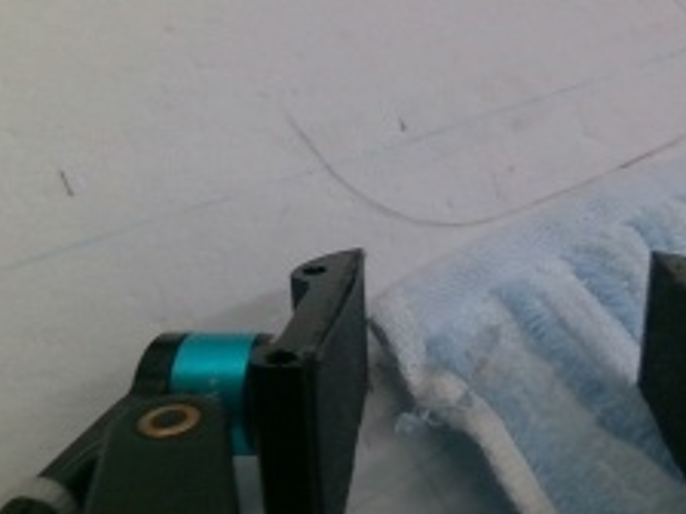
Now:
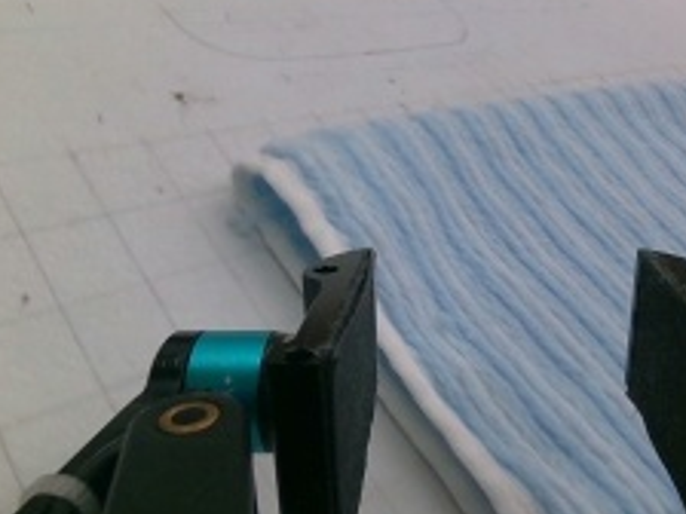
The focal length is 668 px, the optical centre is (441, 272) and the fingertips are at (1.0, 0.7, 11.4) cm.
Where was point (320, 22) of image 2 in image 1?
[543, 108]
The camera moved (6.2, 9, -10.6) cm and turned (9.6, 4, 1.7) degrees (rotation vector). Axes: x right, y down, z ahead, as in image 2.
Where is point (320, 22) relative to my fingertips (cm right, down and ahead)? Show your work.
In image 1: (543, 108)
Lens distortion: small
Corrected for the turn = (543, 108) rotated by (-9.6, -4, -1.7) degrees = (490, 222)
Disparity in y = 222 − 22 = 200 px
Pixels from centre = 222 − 272 = -50 px
Depth = (focal length × move down − pixels from centre × move ahead) / disparity = (668 × 9 − (-50) × (-10.6)) / 200 = (6012 − 530) / 200 = 5482 / 200 = 27.4 cm
Right of the camera = (x − centre x) × depth / focal length = (320 − 441) × 27.4 / 668 = -5.0 cm
Down from the camera = (y − centre y) × depth / focal length = (22 − 272) × 27.4 / 668 = -10.3 cm
From the fingertips = (right, down, depth) − fingertips = (-5.0, -10.3, 27.4) − (1.0, 0.7, 11.4) = (-6.0, -11.0, 16.0) cm
Between the fingers? no
